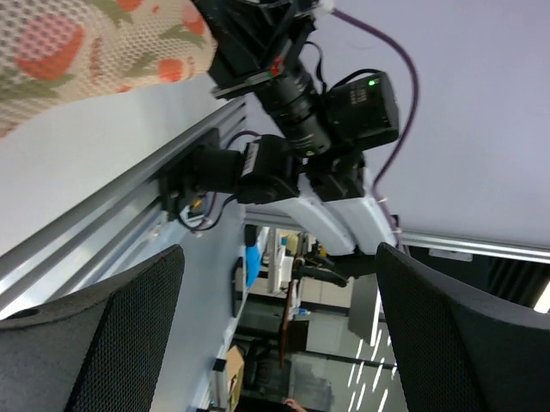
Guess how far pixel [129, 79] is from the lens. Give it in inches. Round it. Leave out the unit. 7
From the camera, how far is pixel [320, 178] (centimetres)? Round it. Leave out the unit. 38
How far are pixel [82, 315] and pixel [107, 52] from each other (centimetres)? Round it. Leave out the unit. 14
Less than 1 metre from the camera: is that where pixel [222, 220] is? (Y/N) Y
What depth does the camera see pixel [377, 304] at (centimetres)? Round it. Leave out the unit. 100
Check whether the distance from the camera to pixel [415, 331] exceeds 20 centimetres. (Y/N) N
